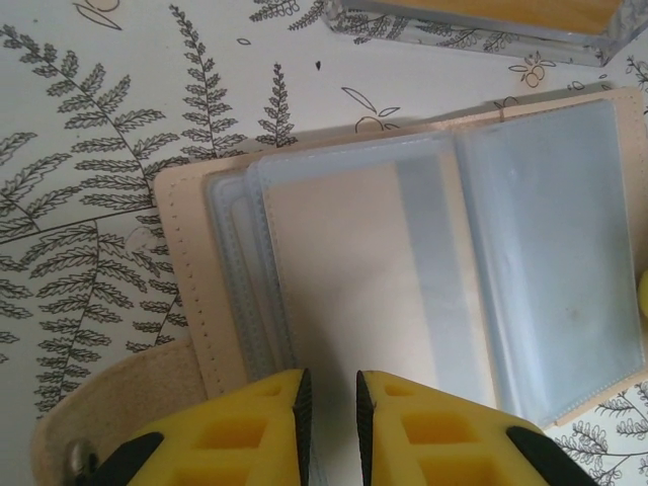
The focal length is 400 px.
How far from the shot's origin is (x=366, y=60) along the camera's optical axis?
0.11 metres

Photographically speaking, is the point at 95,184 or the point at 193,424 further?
the point at 95,184

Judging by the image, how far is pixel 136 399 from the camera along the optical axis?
0.09 metres

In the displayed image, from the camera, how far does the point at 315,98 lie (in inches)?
4.26

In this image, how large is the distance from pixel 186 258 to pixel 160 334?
20 mm

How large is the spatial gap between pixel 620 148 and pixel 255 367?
0.459ft

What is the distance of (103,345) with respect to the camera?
0.09 m

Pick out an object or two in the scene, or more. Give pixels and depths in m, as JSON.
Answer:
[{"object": "card holder", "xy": [187, 273], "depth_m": 0.098}]

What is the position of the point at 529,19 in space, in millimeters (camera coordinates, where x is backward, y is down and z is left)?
(-117, -67, -61)

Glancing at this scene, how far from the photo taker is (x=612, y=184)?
13.2 cm

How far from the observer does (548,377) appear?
124mm

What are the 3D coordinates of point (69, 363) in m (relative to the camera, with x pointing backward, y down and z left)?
(-0.091, 0.028, 0.060)

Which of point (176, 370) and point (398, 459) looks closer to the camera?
point (398, 459)

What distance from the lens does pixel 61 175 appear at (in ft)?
0.29

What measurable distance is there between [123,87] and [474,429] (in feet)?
0.34

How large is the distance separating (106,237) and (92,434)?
4.5 cm

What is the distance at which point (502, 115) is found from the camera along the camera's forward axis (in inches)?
4.99
